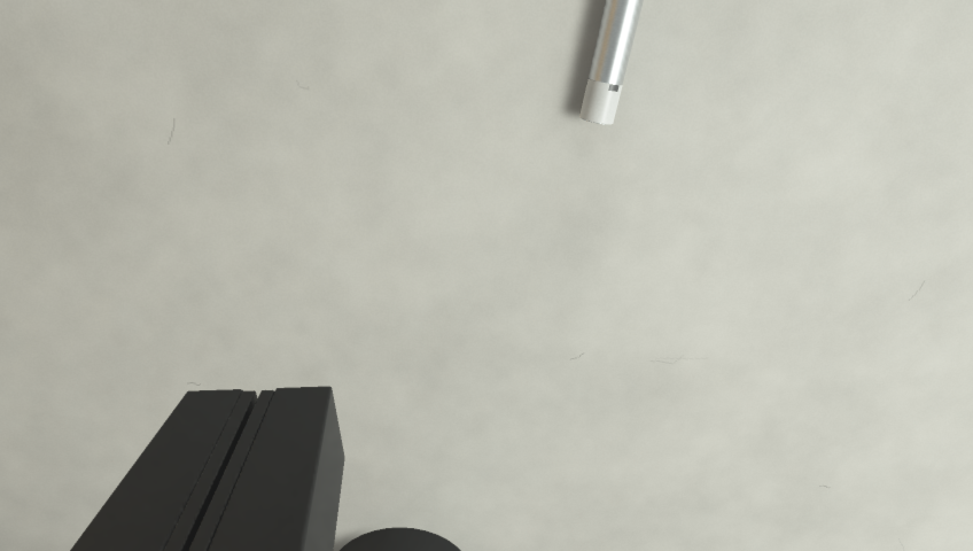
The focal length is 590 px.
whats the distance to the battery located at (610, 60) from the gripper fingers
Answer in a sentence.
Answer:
The straight-line distance between the gripper tips and the battery located at (610, 60) is 20.0 centimeters.
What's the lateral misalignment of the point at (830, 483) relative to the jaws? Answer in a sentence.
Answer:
The left-right offset of the point at (830, 483) with respect to the end effector is 23.9 centimeters to the right.
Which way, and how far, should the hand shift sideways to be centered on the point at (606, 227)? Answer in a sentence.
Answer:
The side-to-side move that centers the gripper on the point at (606, 227) is 9.3 centimeters to the right.
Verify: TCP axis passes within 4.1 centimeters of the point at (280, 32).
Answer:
No.
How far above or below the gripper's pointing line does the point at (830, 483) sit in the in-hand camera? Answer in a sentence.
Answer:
On the wrist cam picture, the point at (830, 483) is away from where the fingers aim, vertically, by 21.9 centimeters down.
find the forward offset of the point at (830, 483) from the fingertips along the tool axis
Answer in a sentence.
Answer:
Along the gripper's pointing direction, the point at (830, 483) lies ahead of the fingertips by 17.4 centimeters.
